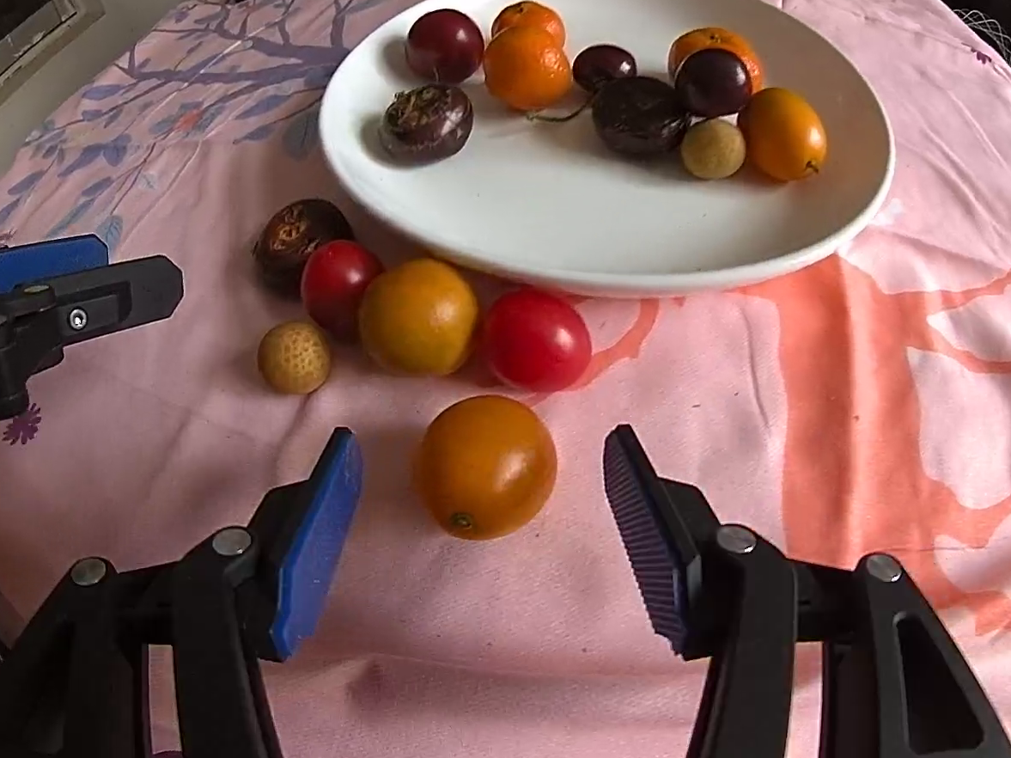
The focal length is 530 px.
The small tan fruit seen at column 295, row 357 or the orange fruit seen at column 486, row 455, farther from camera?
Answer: the small tan fruit
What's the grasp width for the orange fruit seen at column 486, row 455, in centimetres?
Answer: approximately 3.4 centimetres
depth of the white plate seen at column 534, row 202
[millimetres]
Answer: approximately 199 millimetres
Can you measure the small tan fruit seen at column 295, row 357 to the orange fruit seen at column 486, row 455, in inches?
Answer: approximately 2.9 inches
